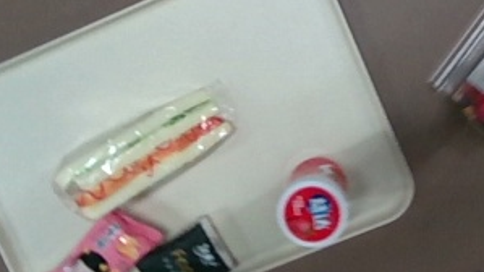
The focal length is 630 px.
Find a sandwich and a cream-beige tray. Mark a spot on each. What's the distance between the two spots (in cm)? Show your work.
Sandwich: pixel (149, 151), depth ~ 51.3 cm
Cream-beige tray: pixel (266, 34), depth ~ 55.3 cm
Gap across the image ~ 13.4 cm
Depth gap = 55.3 - 51.3 = 4.0 cm
Distance = sqrt(gap across the image**2 + depth gap**2) = sqrt(13.4**2 + 4.0**2) = 14.0 cm
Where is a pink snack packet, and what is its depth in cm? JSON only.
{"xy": [102, 253], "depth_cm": 54.4}
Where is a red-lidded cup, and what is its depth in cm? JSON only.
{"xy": [314, 204], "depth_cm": 48.3}
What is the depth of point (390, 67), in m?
0.553
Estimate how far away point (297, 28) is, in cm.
55.2
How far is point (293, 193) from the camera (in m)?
0.483
